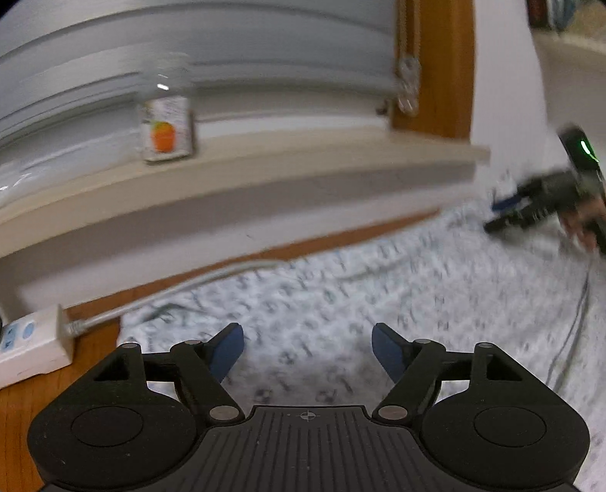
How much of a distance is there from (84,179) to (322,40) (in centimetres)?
31.4

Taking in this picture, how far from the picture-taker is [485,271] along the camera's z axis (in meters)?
0.253

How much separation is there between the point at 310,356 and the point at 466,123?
0.418 meters

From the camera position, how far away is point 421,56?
336 millimetres

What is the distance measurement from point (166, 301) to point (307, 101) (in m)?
0.302

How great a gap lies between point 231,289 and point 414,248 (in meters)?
0.185

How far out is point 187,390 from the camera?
0.069 metres

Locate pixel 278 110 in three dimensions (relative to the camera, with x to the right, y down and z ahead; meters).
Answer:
(-0.031, -0.174, 0.342)

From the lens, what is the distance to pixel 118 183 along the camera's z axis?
0.178m

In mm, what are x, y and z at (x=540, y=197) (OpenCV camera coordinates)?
(279, -62, 251)

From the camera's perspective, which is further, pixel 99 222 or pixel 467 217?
pixel 467 217

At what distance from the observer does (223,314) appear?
0.195 meters

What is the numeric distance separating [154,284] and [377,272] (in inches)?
8.30

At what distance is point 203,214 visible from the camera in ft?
0.869

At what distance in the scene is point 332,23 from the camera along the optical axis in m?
0.296

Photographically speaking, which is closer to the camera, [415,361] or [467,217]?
[415,361]

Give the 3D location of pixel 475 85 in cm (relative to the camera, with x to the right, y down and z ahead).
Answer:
(28.6, -27.7, 36.6)

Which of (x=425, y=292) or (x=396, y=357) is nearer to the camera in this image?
(x=396, y=357)

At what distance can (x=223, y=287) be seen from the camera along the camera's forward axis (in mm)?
216

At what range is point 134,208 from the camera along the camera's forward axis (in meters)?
0.191

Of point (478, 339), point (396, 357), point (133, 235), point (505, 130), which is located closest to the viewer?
point (396, 357)

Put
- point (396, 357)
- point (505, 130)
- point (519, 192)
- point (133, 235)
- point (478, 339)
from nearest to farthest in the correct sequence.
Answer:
1. point (396, 357)
2. point (478, 339)
3. point (133, 235)
4. point (519, 192)
5. point (505, 130)

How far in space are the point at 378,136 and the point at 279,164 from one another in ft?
0.553
